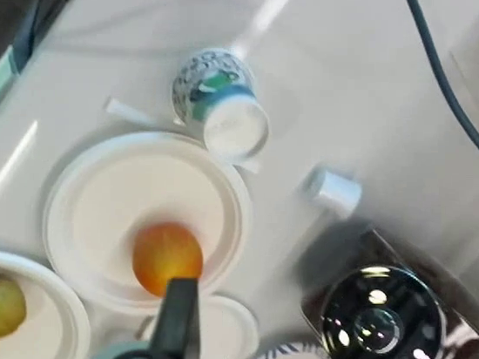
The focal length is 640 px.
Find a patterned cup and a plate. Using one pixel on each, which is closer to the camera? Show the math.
Patterned cup: at (221, 102), depth ≈ 54.6 cm
Plate: at (111, 200), depth ≈ 68.7 cm
Depths: 54.6 < 68.7
Answer: patterned cup
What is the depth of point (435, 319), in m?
0.640
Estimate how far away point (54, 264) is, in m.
0.695
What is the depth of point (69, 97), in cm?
62.3
